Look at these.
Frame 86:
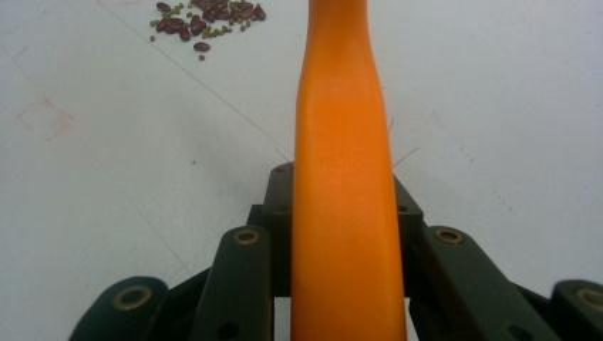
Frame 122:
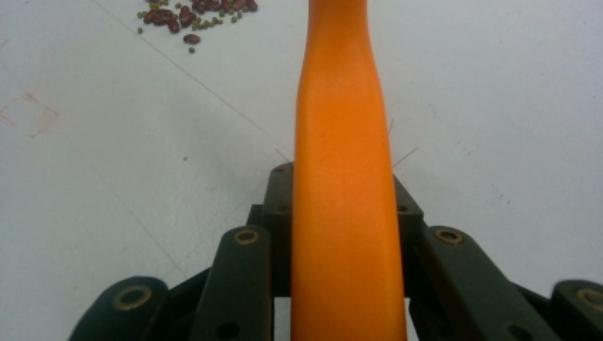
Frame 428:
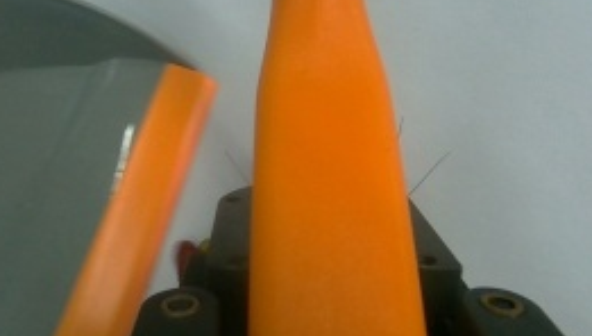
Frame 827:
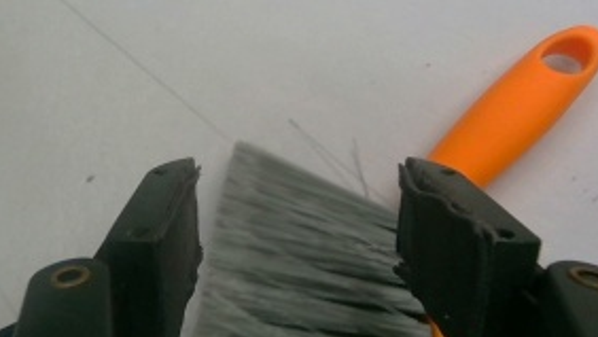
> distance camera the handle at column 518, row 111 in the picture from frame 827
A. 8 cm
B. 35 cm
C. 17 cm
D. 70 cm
C.
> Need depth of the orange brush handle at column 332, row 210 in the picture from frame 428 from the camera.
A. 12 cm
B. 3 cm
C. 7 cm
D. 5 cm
C.
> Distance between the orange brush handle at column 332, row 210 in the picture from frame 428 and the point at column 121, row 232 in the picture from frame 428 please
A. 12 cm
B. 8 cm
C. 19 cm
B.
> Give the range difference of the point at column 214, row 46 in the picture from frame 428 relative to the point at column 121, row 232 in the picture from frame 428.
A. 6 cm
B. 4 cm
B.
